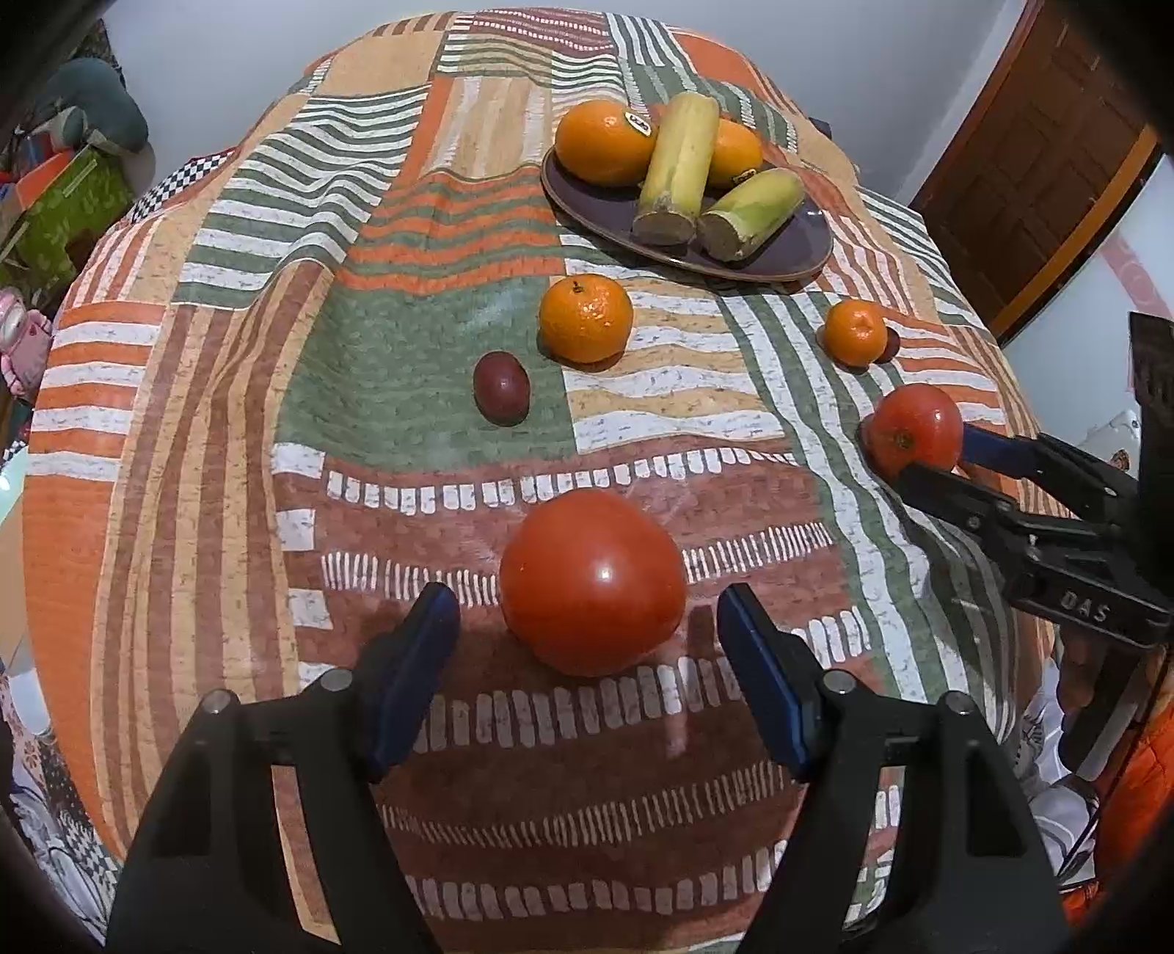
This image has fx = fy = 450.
Comparing closeness to the camera, which of these claims is a mistake: the red tomato near (593, 577) is nearer or the dark reddish round fruit near (499, 376) is nearer? Answer: the dark reddish round fruit is nearer
Suppose the lens is sharp at the distance of the dark reddish round fruit near (499, 376). Is the red tomato near (593, 577) blurry from being behind the focus or in front of the focus? Answer: in front of the focus
A crop window starts centred on the image; to move it farther from the dark plate near (797, 249), should it slide right or left? Answer: left
If a waterline drawn on the image rose steadily from its bottom edge, which of the red tomato near (593, 577) or the dark reddish round fruit near (499, 376) would it reach last? Answer: the dark reddish round fruit
